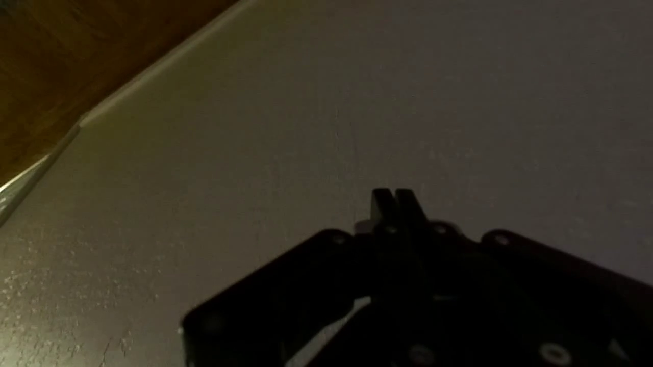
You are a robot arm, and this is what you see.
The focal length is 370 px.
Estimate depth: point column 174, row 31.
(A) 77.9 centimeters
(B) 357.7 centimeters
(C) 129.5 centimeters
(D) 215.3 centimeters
C
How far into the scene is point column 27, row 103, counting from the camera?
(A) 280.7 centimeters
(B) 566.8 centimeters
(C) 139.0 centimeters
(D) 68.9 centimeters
C
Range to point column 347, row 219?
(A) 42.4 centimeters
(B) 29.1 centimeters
B
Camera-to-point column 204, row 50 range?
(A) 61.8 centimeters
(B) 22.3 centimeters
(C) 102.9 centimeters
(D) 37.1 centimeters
C
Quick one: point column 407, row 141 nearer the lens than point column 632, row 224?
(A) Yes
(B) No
B
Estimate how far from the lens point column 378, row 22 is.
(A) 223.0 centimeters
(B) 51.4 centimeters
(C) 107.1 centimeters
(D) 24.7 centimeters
B
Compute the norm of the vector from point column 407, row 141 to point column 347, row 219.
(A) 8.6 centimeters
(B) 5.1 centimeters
A
